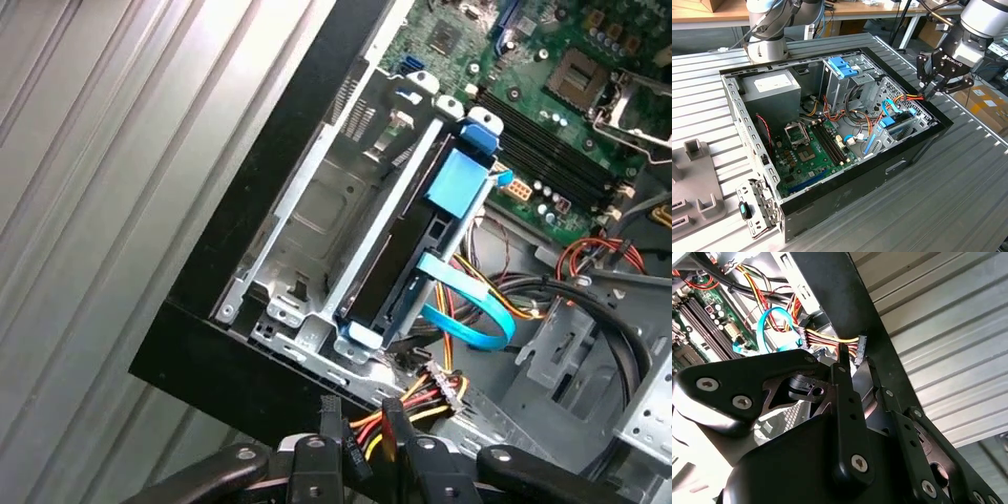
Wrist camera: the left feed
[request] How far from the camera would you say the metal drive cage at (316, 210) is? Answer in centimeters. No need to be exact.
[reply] The metal drive cage at (316, 210) sits about 35 cm away.
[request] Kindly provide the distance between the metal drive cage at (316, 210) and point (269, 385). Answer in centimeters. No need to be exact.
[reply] They're about 19 cm apart.
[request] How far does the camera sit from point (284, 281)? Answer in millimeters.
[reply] About 241 mm.
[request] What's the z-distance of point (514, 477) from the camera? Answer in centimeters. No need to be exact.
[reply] Its depth is about 10 cm.
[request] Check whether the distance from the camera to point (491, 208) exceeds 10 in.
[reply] Yes.
